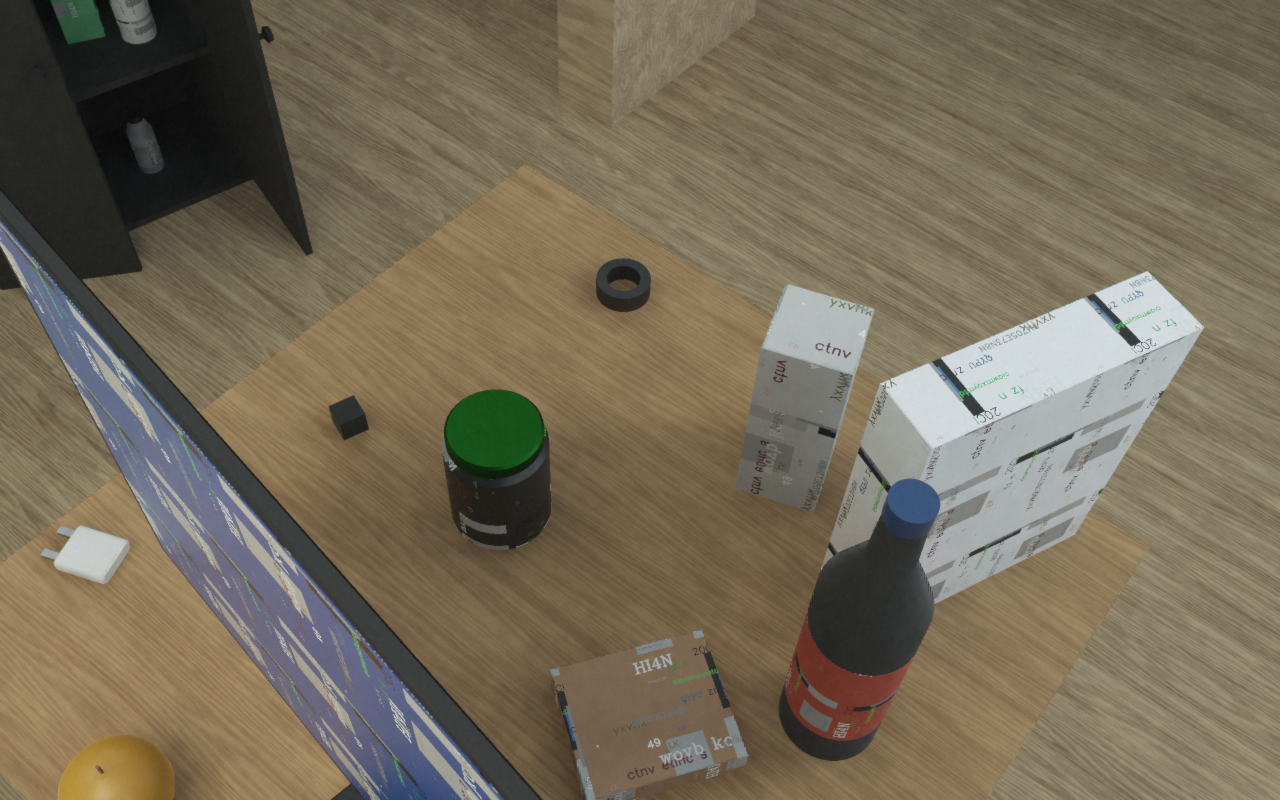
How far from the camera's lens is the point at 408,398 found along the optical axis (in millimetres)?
1101

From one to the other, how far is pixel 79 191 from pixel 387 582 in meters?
1.52

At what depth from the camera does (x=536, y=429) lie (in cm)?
93.9

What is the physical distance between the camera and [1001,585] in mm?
1010

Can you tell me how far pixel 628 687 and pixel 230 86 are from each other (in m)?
1.77

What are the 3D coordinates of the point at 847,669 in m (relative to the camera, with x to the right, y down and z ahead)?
(0.134, 0.174, 0.796)

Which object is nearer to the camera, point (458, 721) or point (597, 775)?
point (458, 721)

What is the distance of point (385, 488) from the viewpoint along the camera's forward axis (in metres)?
1.04

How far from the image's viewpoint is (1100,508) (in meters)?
2.13

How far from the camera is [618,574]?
1.00 m

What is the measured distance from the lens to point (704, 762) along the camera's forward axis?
0.89m

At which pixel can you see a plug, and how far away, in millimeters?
(89,553), 981 millimeters

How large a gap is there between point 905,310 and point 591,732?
1.64 metres

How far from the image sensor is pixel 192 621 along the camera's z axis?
0.96m

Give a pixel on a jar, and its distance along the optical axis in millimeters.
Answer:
(497, 469), 918 millimeters

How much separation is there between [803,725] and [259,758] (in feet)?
1.30

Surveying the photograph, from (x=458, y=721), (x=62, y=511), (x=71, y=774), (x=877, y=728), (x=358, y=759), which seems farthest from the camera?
(x=62, y=511)

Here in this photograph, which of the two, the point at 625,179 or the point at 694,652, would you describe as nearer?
the point at 694,652

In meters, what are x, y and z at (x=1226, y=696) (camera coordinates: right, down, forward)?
(0.915, 0.463, 1.929)
